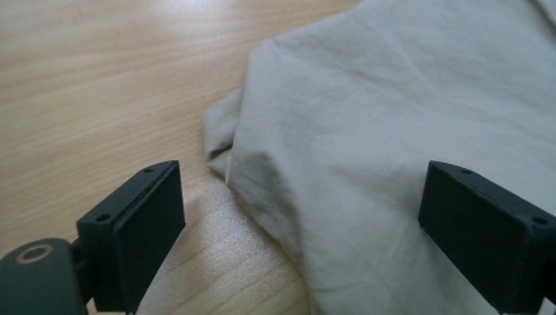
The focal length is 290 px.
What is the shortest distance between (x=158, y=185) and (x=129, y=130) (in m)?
0.063

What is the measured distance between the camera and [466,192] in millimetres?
74

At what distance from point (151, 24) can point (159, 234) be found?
0.418 feet

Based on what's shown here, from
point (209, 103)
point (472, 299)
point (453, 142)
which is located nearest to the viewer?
point (472, 299)

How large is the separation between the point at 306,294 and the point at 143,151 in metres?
0.086

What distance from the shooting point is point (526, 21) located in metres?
0.163

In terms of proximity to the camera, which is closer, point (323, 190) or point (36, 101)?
point (323, 190)

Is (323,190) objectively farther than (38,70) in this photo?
No

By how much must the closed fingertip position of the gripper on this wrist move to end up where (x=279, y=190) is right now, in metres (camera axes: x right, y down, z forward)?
(-0.009, 0.004, -0.019)

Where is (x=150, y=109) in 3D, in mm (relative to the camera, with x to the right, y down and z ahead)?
(-58, -22, 130)

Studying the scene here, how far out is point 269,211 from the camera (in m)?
0.096

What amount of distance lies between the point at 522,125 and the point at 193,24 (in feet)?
0.547

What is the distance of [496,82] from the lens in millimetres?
137

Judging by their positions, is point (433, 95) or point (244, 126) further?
point (433, 95)

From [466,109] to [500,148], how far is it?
0.023 meters

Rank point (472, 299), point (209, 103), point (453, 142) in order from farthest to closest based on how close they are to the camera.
point (209, 103) > point (453, 142) > point (472, 299)

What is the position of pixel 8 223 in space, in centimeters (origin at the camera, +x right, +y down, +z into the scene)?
(-10.0, 2.5, 10.5)

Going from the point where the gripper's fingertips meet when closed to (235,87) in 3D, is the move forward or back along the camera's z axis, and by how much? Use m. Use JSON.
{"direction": "forward", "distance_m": 0.023}

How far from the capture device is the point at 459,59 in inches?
5.58

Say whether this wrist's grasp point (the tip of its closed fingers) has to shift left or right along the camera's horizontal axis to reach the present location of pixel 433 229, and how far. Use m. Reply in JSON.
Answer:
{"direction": "right", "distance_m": 0.038}

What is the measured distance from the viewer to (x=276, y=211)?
3.75 inches

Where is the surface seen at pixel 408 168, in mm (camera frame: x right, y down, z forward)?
(46, 4, 101)

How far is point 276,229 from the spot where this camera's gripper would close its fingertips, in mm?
27

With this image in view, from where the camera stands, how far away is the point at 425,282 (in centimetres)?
8.7

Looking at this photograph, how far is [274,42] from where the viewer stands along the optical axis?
134 millimetres

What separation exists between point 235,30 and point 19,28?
0.371 ft

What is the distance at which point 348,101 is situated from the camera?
121 mm
